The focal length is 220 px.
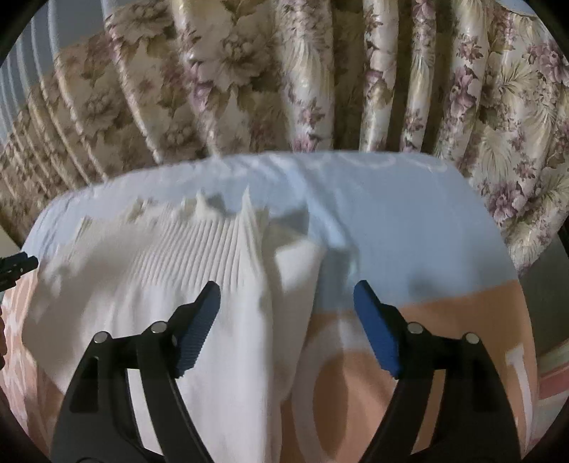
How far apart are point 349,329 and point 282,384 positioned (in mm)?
67

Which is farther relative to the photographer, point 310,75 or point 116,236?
point 310,75

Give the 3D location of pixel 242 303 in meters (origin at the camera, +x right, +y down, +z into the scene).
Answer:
(-0.034, 0.060, 0.166)

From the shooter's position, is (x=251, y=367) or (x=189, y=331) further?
(x=251, y=367)

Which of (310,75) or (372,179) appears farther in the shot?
(310,75)

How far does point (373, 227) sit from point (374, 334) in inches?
5.82

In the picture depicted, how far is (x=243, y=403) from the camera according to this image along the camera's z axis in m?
0.110

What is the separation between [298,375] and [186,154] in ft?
2.030

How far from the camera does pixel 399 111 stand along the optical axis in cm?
36.7

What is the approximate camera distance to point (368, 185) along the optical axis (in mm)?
253

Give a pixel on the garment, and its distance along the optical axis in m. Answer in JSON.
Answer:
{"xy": [160, 271], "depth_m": 0.198}

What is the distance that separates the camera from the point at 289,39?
0.942 feet

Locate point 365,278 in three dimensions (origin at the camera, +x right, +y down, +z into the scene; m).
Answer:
(0.071, 0.044, 0.179)

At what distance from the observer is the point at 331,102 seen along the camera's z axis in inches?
14.57

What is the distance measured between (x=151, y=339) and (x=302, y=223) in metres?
0.183

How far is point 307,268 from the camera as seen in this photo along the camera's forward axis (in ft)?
0.529

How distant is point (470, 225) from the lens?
0.200 meters

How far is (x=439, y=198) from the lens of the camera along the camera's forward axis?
9.07 inches
